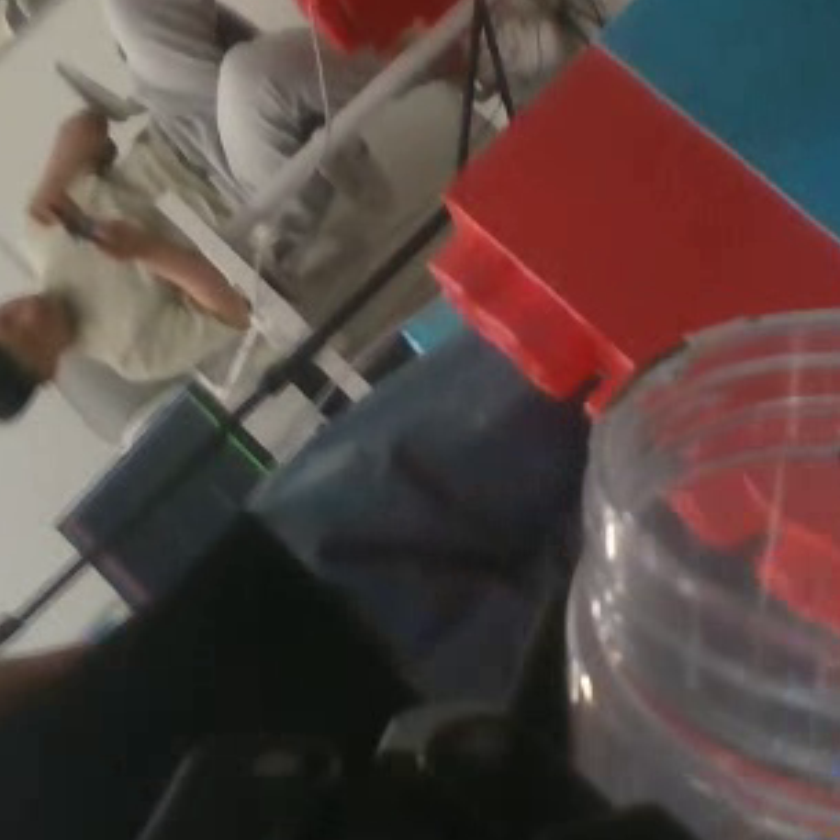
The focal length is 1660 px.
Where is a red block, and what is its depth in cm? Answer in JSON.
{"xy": [618, 235], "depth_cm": 105.2}
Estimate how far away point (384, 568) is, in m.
1.171
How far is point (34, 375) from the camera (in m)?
2.843
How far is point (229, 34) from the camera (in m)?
2.745
